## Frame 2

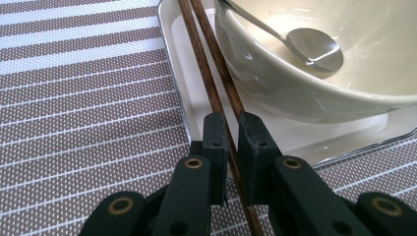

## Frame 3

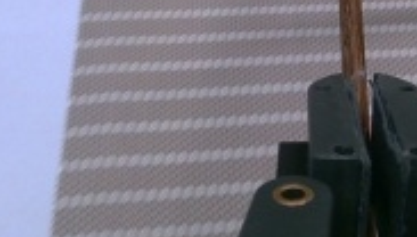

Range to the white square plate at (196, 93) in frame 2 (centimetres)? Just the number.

14.1

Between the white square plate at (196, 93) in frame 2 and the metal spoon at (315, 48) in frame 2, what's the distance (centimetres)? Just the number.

8.8

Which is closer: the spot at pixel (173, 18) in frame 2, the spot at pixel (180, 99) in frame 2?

spot at pixel (180, 99) in frame 2

